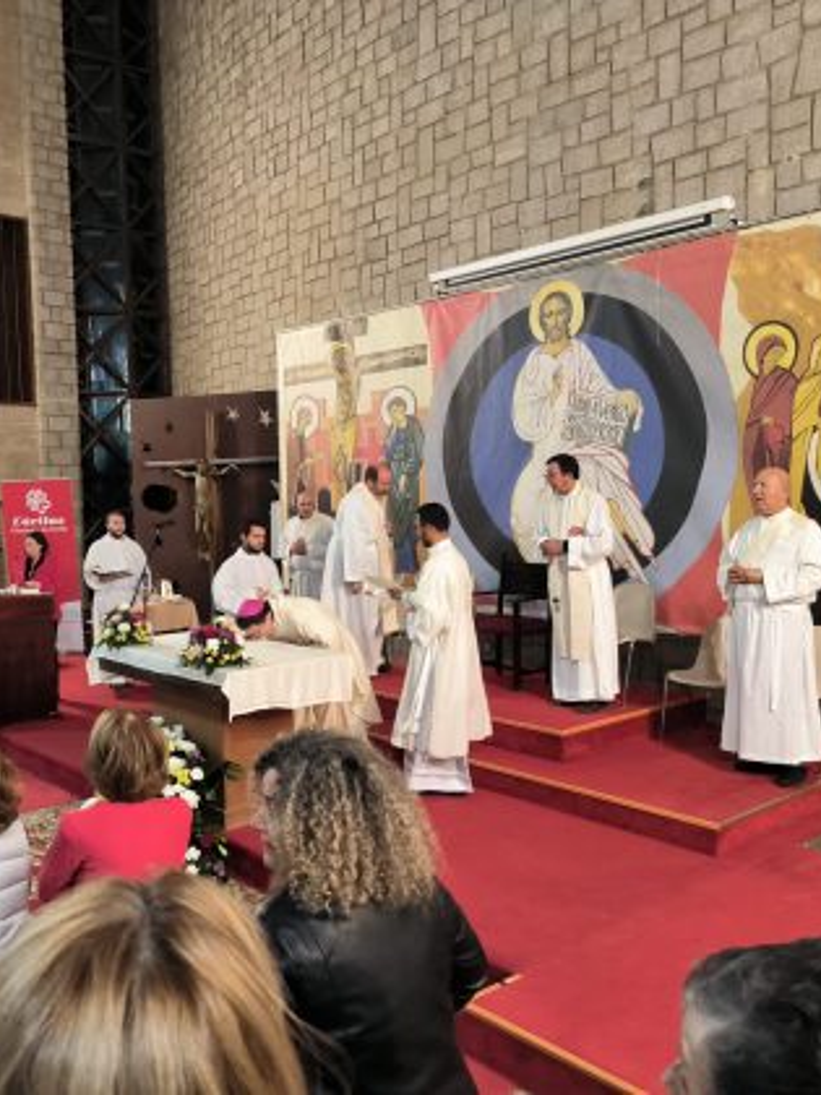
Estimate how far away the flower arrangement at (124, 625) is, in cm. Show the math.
Opposite edges: (97, 630), (152, 630)
Real span ≈ 32.5 cm
Span in the image = 152 − 97 = 55 px
Focal length ≈ 1000 px
Depth = focal length × real span / span in the image = 1000 × 32.5 / 55 = 590.9 cm
